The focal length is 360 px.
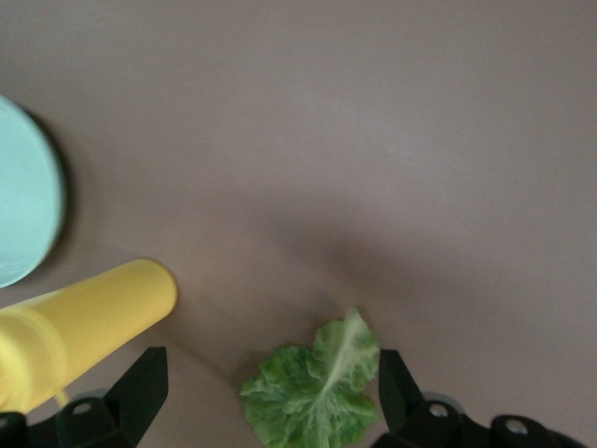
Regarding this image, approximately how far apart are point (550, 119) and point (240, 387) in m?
0.360

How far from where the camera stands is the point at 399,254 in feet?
1.019

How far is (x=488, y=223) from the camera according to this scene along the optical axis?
295 mm

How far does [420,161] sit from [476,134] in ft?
0.155

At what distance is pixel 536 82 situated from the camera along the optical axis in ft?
0.906

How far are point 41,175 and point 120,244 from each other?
0.347 ft

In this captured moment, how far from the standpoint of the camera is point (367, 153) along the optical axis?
1.000 feet

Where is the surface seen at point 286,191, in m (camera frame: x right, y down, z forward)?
(-0.012, -0.030, 0.321)

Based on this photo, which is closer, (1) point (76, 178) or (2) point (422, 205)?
(2) point (422, 205)

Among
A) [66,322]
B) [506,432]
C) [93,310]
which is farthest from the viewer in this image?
[93,310]

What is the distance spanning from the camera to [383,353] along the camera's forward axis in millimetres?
142

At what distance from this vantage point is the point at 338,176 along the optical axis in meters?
0.312

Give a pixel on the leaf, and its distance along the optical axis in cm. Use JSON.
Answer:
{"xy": [317, 388], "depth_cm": 32.5}

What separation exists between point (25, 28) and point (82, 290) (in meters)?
0.276

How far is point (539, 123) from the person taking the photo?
27.9 cm

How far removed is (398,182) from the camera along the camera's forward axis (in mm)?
303

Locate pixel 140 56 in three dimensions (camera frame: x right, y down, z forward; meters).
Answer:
(-0.148, -0.156, 0.331)

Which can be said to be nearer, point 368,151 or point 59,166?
point 368,151
